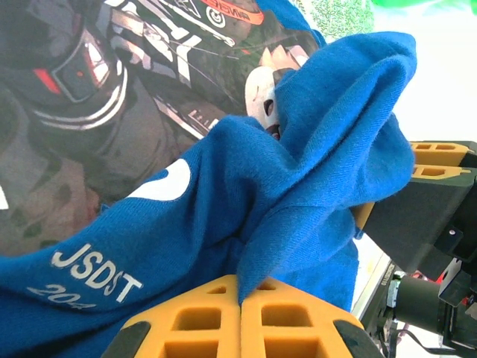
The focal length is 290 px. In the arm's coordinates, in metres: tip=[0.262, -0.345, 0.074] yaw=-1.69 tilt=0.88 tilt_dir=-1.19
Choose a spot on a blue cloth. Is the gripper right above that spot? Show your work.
Blue cloth: at (254, 205)
Going straight down, the gripper lands at: (213, 277)
Error right in the image ~ 0.002 m
Error up in the image ~ 0.027 m
Image right, in the arm's axes = (cos(yaw), sin(yaw)) = (cos(-1.69), sin(-1.69)) = (-0.119, -0.993)
Image up, in the arm's axes = (-sin(yaw), cos(yaw)) = (0.993, -0.119)
Move = error right * image right + error up * image up = 0.002 * (-0.119, -0.993) + 0.027 * (0.993, -0.119) = (0.027, -0.005) m
Target = tip + move = (0.262, -0.345) + (0.027, -0.005) = (0.289, -0.350) m
Distance to move = sqrt(0.027**2 + (-0.005)**2) = 0.027 m
Lined up (within 0.02 m)? 0.027 >= 0.02, so no
